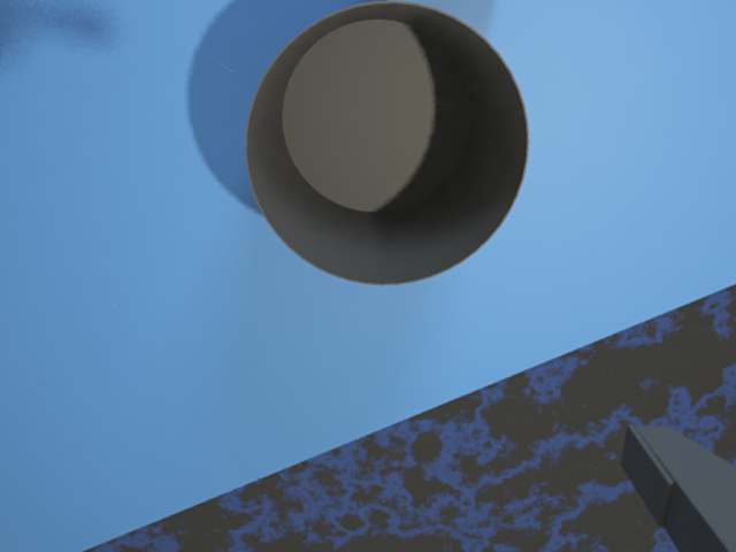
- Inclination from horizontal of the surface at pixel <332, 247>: 87°
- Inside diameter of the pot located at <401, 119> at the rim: 0.178 m
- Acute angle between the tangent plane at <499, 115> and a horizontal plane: 86°
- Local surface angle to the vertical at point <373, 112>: 90°
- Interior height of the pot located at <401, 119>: 0.134 m
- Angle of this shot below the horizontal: 67°
